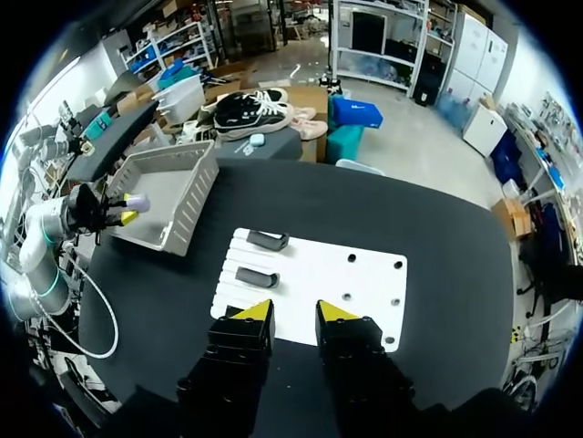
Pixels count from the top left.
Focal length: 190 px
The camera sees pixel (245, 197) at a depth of 36.8 centimetres.
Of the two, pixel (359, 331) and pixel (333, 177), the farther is pixel (333, 177).
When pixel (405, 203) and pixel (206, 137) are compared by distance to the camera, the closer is pixel (405, 203).
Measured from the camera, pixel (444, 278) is 26.7 centimetres away.
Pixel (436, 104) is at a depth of 180.3 centimetres.
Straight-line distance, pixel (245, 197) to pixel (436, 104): 315.8 centimetres.
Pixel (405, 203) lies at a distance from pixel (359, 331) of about 34.0 centimetres.
